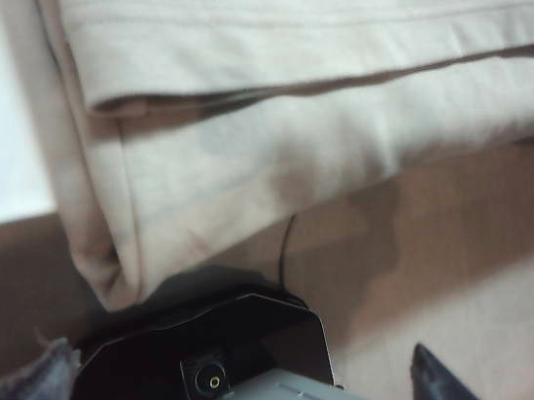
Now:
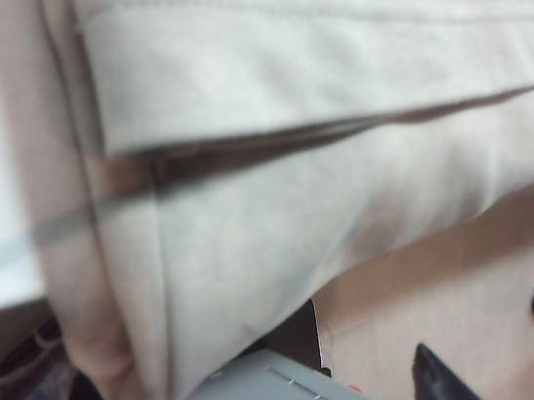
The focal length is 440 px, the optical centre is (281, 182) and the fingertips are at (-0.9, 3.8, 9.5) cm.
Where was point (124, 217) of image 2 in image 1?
[101, 151]
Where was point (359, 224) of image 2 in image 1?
[276, 171]
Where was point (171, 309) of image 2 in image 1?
[135, 210]
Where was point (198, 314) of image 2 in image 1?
[154, 215]
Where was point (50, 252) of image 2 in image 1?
[58, 178]
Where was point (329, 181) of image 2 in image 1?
[243, 134]
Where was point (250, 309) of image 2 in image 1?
[193, 219]
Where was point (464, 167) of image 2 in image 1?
[355, 130]
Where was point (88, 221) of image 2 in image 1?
[80, 159]
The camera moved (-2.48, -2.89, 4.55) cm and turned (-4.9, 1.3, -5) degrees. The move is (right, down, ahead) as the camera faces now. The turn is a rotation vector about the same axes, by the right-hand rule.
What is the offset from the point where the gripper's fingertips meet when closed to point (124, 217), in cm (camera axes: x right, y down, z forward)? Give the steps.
Same point in image 1: (101, 151)
Lens distortion: small
Without the rotation = (101, 151) rotated by (4.9, -1.3, 5) degrees = (92, 96)
Parallax in y = 96 - 217 = -121 px
Pixels from centre = 96 - 182 = -86 px
Depth = (focal length · move down - pixels from centre · move ahead) / parallax = (440 · (-2.89) - (-86) · 4.55) / (-121) = (-1271.6 - (-391.3)) / (-121) = -880.3 / (-121) = 7.3 cm
Right of the camera = (x - centre x) · depth / focal length = (124 - 281) · 7.3 / 440 = -2.6 cm
Down from the camera = (y - centre y) · depth / focal length = (217 - 182) · 7.3 / 440 = 0.6 cm
Offset = (right, down, depth) - fingertips = (-2.6, 0.6, 7.3) - (-0.9, 3.8, 9.5) = (-1.7, -3.2, -2.2) cm
Between the fingers? no
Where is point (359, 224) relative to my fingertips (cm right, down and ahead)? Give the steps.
Same point in image 1: (276, 171)
Lens distortion: small
Without the rotation = (276, 171) rotated by (4.9, -1.3, 5) degrees = (269, 132)
Parallax in y = 132 - 224 = -92 px
Pixels from centre = 132 - 182 = -50 px
Depth = (focal length · move down - pixels from centre · move ahead) / parallax = (440 · (-2.89) - (-50) · 4.55) / (-92) = (-1271.6 - (-227.5)) / (-92) = -1044.1 / (-92) = 11.3 cm
Right of the camera = (x - centre x) · depth / focal length = (359 - 281) · 11.3 / 440 = 2.0 cm
Down from the camera = (y - centre y) · depth / focal length = (224 - 182) · 11.3 / 440 = 1.1 cm
Offset = (right, down, depth) - fingertips = (2.0, 1.1, 11.3) - (-0.9, 3.8, 9.5) = (2.9, -2.7, 1.8) cm
Between the fingers? no
